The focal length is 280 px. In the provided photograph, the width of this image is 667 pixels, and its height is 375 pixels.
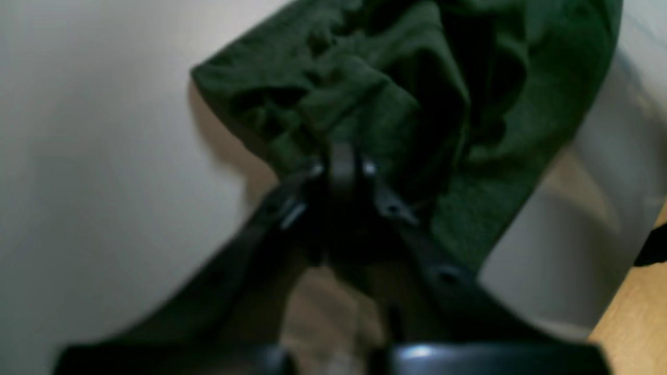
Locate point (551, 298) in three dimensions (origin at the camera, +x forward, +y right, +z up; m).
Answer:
(0.157, 0.119, -0.060)

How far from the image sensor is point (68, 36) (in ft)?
0.617

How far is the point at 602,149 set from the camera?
174mm

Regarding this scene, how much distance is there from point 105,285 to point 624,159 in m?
0.318

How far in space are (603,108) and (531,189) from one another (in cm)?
8.1

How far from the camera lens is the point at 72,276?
0.159m

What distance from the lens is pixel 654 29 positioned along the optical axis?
0.642 feet

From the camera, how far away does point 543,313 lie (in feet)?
0.509

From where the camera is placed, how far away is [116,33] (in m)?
0.189

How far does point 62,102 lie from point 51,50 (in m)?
0.042

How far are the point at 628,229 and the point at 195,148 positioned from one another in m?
0.266

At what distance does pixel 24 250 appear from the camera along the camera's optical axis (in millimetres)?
161

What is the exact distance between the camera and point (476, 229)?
0.154m

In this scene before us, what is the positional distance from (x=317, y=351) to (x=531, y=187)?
0.152 m

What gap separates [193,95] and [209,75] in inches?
0.67

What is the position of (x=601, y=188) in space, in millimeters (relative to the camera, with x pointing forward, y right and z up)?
(170, 159, 1)

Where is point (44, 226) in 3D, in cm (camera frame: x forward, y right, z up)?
(16.4, -17.4, -2.1)

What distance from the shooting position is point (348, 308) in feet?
0.513
